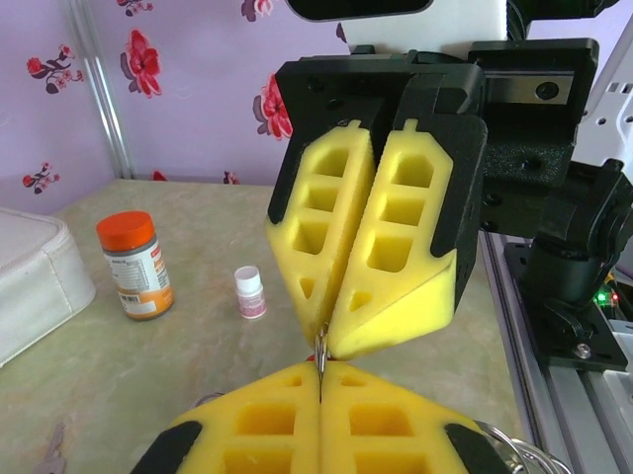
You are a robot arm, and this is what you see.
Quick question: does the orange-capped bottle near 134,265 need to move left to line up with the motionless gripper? No.
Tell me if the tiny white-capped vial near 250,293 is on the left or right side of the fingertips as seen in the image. left
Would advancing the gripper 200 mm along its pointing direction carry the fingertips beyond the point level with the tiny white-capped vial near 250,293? No.
